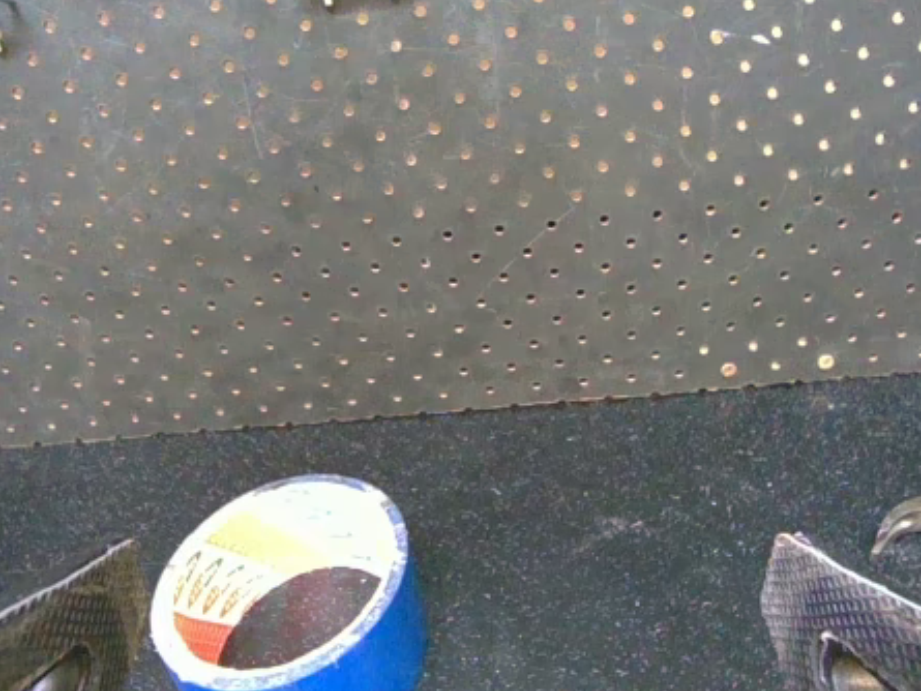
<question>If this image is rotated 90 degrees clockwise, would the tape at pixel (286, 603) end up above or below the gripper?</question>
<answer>Above</answer>
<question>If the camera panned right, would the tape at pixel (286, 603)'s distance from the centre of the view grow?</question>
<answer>Yes</answer>
